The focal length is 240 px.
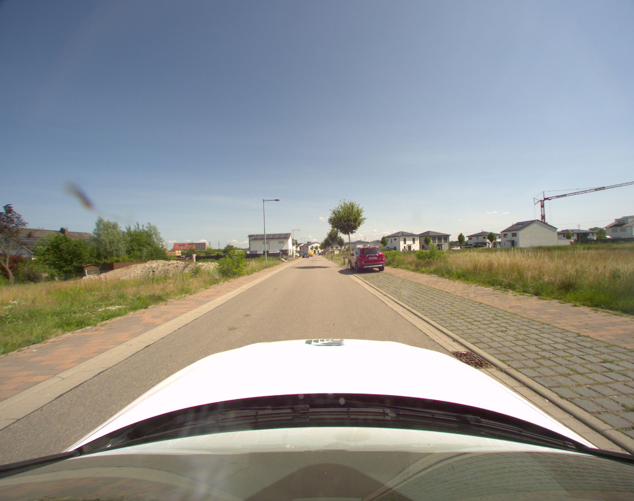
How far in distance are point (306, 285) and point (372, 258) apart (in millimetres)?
5931

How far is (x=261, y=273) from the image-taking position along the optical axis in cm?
1653

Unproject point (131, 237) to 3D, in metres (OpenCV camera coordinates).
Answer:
(-35.95, -2.23, 44.99)

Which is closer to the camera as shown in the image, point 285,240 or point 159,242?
point 159,242

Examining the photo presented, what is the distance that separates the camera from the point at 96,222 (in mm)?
45657

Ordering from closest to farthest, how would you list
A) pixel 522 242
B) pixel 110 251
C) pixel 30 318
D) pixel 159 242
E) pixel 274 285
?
pixel 30 318 < pixel 274 285 < pixel 110 251 < pixel 159 242 < pixel 522 242

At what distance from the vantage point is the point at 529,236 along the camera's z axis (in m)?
78.0

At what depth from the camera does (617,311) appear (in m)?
4.64

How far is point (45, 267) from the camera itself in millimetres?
29742

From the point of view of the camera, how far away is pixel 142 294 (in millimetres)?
8475

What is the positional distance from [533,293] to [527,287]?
1.38 ft

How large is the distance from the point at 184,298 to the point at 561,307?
10346 mm

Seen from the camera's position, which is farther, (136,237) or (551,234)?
(551,234)

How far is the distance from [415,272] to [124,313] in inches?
497

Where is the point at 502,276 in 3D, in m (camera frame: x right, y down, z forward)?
(6.30, 0.93, 8.26)

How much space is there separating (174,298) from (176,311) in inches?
86.8

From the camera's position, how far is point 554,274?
21.1 ft

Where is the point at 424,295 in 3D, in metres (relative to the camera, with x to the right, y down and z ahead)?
(3.16, 1.42, 7.30)

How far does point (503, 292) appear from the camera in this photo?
22.8 ft

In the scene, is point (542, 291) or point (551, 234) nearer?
point (542, 291)

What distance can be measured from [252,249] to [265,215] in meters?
47.8

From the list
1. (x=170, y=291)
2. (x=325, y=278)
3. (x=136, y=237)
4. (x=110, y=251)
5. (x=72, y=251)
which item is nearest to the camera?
(x=170, y=291)

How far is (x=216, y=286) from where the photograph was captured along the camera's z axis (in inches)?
421
